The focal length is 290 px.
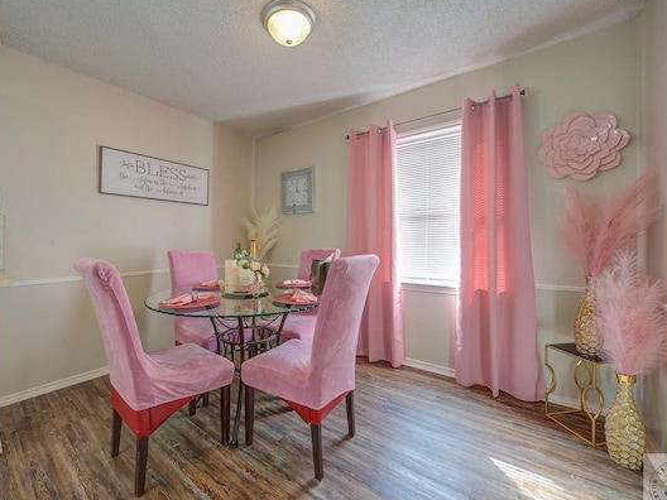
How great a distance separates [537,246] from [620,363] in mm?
884

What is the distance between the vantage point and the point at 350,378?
1.60 meters

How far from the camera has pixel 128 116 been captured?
8.46ft

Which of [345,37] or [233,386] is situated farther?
[233,386]

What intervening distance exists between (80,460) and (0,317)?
1.32 meters

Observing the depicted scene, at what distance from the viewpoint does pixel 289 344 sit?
177 cm

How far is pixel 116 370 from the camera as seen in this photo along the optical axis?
1296mm

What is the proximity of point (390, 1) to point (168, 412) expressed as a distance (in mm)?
2470

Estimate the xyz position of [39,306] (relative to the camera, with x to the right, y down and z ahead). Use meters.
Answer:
(-2.27, 0.43, 2.08)

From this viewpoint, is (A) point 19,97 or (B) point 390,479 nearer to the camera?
(B) point 390,479

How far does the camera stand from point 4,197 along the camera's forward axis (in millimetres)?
1906

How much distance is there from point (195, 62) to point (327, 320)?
223cm

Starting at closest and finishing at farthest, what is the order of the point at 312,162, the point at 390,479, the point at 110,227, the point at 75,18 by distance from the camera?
the point at 390,479 → the point at 75,18 → the point at 110,227 → the point at 312,162

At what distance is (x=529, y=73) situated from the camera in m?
2.26

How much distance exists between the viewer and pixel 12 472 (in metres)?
1.31

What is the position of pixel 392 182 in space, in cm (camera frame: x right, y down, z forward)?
(51, -61, 272)

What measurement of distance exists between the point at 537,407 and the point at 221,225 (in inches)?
132

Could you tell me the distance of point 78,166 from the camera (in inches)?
89.7

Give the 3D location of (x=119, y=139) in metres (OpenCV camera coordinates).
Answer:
(-1.96, -1.00, 2.52)

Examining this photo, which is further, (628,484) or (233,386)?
(233,386)

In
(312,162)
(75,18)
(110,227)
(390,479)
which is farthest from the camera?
(312,162)

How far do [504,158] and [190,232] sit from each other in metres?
3.00

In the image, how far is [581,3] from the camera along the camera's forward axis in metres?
1.84
